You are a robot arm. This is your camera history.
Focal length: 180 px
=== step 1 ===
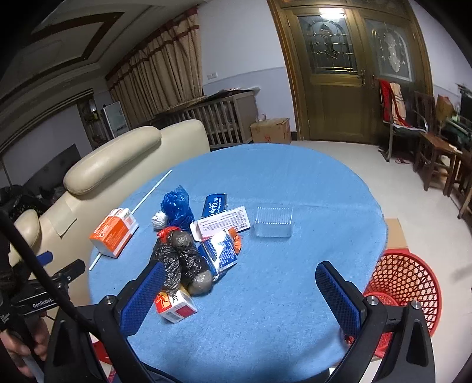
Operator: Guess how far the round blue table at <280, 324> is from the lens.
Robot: 0.224 metres.
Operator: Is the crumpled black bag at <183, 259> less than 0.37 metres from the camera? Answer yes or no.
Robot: Yes.
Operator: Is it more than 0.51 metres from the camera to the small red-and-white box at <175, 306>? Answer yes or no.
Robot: No.
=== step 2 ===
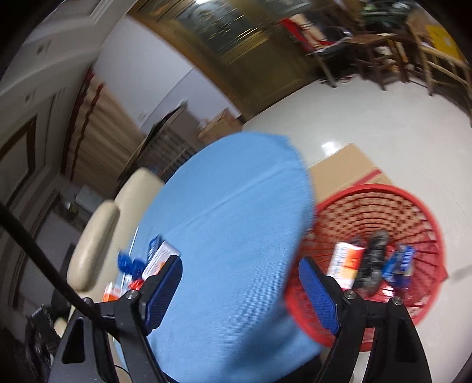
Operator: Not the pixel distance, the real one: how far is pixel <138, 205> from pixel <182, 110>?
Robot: 1.905 metres.
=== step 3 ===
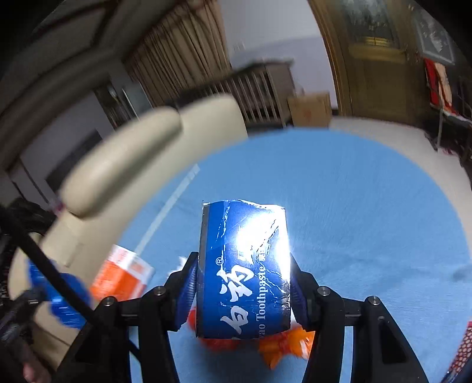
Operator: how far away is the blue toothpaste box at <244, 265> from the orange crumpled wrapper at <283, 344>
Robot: 0.152 metres.
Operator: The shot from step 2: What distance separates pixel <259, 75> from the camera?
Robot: 2.021 metres.
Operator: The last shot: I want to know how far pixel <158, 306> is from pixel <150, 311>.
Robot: 0.006 metres.
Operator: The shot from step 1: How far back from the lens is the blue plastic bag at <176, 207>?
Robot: 0.378 metres.
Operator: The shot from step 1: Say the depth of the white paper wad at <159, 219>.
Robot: 0.447 metres.
